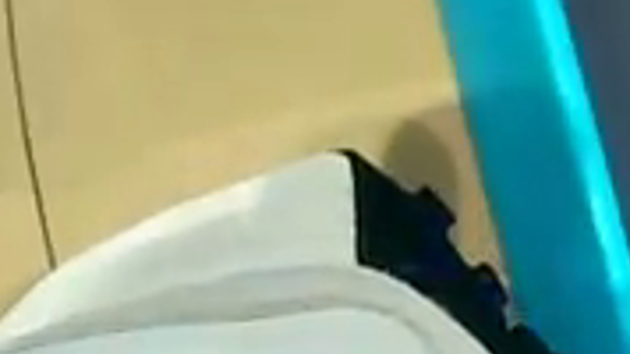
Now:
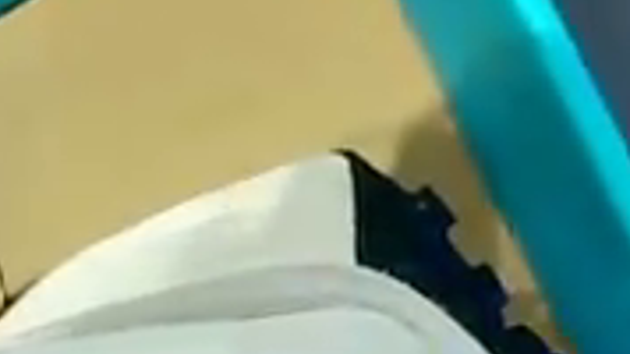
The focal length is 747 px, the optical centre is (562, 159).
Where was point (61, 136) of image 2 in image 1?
[110, 24]
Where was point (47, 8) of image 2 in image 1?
out of view
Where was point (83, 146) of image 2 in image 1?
[128, 37]
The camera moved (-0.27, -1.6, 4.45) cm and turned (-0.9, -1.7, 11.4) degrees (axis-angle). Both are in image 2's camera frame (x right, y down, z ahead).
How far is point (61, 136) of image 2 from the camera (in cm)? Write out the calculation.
Same point in image 1: (110, 24)
Lens distortion: too large to triangulate
Estimated depth ≈ 25.9 cm
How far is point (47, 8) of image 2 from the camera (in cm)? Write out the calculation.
Same point in image 1: out of view, so can't triangulate
Estimated depth ≈ 26.2 cm
